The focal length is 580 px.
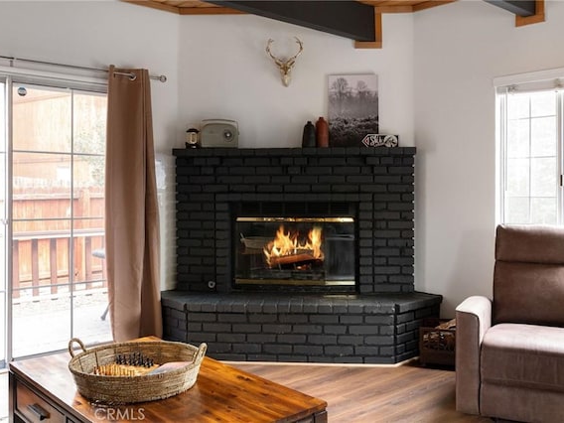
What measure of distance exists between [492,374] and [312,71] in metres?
2.51

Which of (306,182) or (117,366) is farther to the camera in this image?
(306,182)

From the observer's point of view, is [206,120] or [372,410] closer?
[372,410]

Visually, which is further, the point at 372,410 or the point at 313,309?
the point at 313,309

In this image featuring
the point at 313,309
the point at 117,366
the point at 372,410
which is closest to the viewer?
the point at 117,366

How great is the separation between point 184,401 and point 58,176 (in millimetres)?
2442

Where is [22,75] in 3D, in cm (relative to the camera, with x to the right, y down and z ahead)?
(-166, -87, 371)

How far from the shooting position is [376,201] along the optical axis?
422cm

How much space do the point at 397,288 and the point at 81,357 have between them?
256cm

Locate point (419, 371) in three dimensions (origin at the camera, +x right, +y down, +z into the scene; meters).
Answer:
(0.89, 1.03, 3.70)

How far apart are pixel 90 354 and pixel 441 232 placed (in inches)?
108

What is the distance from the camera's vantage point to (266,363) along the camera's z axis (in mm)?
3868

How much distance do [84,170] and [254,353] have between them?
174 cm

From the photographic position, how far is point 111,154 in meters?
3.96

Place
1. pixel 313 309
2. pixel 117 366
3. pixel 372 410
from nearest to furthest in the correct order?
pixel 117 366, pixel 372 410, pixel 313 309

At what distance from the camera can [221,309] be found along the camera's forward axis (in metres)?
3.90

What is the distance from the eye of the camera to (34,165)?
150 inches

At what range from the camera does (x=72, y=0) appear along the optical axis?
3898 mm

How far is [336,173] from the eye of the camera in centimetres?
421

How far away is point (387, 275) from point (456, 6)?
6.55 feet

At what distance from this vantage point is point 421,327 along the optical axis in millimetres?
3906

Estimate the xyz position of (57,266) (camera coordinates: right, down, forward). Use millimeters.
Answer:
(-1529, 375, 3936)

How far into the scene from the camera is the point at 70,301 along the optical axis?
13.2 ft
